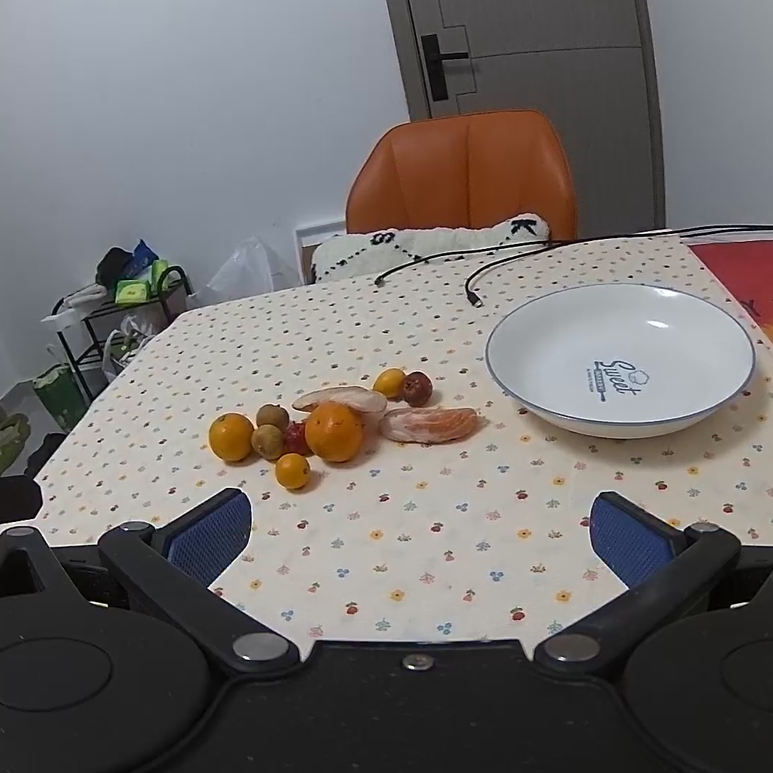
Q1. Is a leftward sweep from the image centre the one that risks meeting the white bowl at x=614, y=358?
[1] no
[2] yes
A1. 1

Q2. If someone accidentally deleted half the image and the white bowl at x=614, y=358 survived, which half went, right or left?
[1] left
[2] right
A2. 1

